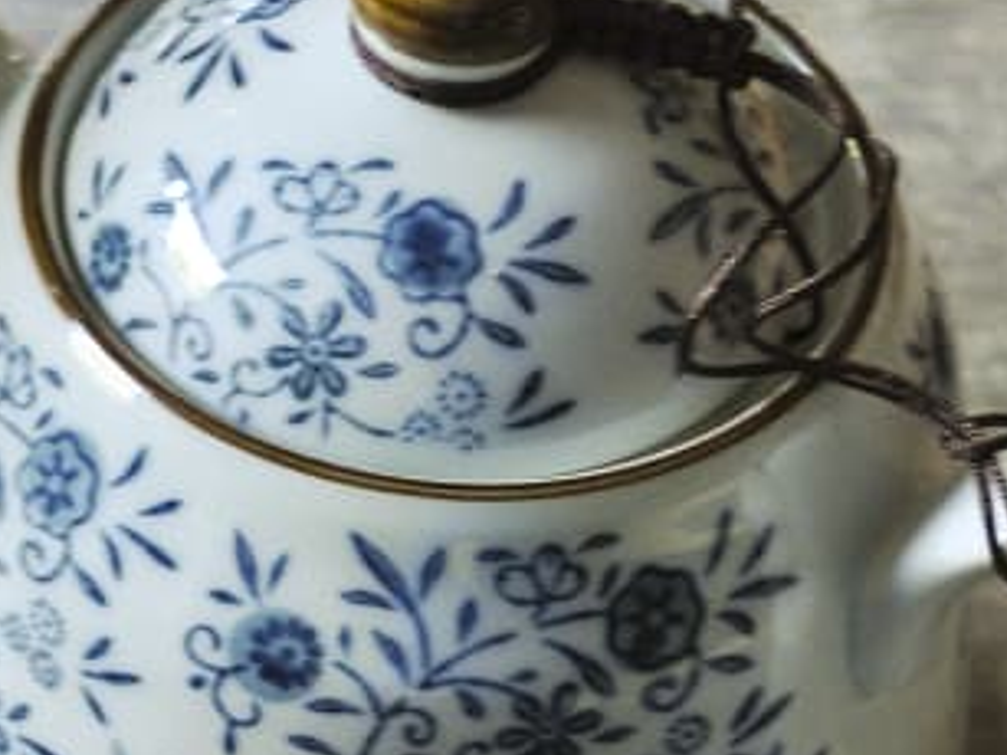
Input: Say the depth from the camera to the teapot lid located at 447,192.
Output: Roughly 0.450 m.
